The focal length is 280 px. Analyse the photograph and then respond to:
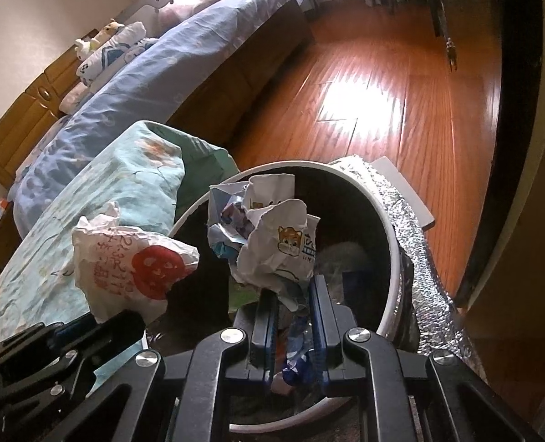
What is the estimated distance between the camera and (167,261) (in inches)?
5.96

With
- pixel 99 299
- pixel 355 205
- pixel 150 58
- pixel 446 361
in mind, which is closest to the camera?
pixel 446 361

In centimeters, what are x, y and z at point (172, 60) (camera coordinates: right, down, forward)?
(-34.6, -53.4, 78.8)

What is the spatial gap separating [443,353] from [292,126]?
1072 millimetres

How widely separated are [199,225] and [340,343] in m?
0.200

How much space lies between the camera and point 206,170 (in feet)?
1.712

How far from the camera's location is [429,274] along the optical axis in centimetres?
34.7

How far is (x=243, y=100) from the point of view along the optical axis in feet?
3.786

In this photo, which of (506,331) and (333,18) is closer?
(506,331)

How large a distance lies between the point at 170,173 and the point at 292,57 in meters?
1.468

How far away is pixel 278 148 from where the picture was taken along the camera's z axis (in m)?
1.002

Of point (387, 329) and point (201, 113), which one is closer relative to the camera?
point (387, 329)

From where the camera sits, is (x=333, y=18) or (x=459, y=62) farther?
(x=333, y=18)

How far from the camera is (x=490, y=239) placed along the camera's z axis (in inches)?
7.15

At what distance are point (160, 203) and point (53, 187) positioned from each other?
507 mm

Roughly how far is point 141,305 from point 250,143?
40.43 inches

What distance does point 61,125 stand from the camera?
1.690 m

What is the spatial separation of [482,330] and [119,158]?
0.550m

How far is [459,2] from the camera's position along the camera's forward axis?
152 mm

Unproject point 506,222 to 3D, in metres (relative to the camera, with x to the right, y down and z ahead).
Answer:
(0.172, 0.003, 0.154)

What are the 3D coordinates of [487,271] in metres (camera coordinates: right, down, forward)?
(0.203, 0.051, 0.206)

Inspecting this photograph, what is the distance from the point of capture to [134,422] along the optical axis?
4.5 cm

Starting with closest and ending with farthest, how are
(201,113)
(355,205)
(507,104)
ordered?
(507,104) < (355,205) < (201,113)
